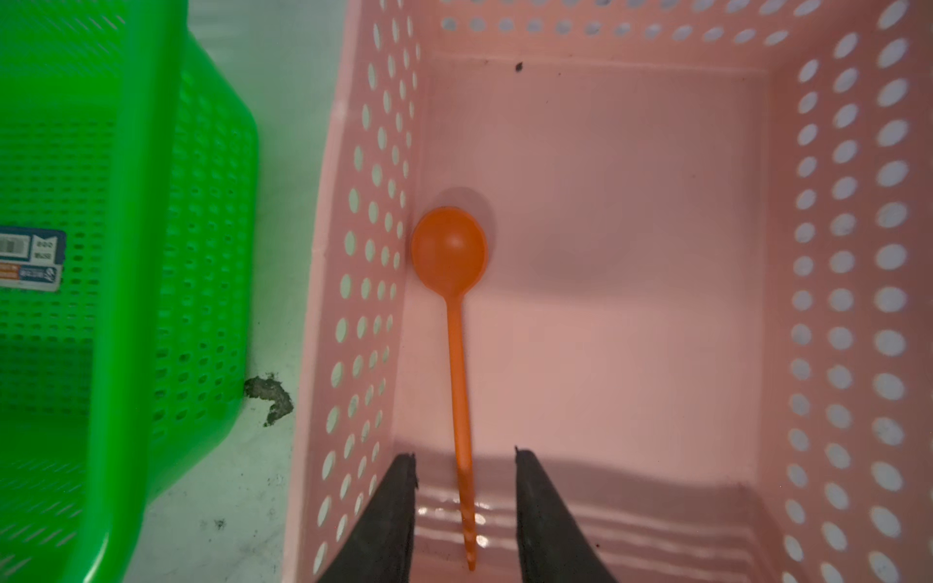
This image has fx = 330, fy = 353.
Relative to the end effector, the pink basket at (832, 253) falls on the right.
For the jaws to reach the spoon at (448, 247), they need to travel 0.2 in left, 1.0 in up and 3.9 in forward.
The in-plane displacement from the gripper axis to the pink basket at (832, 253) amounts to 6.4 in right and 1.4 in up.
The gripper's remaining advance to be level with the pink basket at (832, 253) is 2.7 in.
